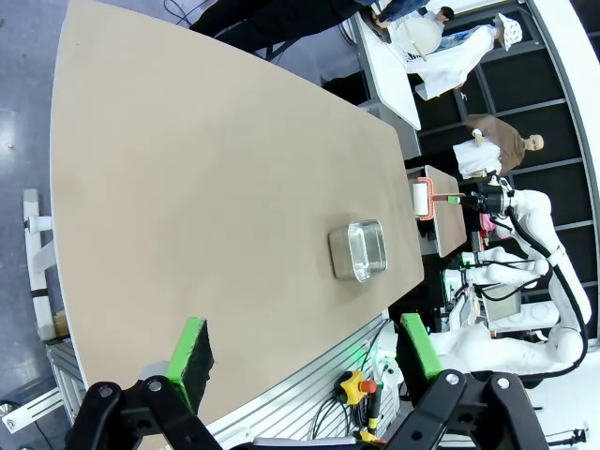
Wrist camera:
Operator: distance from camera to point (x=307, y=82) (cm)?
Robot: roughly 75.9 cm
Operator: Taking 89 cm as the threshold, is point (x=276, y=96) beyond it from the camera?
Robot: no
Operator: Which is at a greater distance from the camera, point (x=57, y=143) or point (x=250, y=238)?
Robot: point (x=250, y=238)
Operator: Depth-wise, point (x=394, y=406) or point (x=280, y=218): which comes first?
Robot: point (x=280, y=218)
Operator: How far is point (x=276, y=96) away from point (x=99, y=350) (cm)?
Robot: roughly 54.6 cm
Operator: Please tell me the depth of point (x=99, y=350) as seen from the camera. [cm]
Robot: roughly 30.7 cm
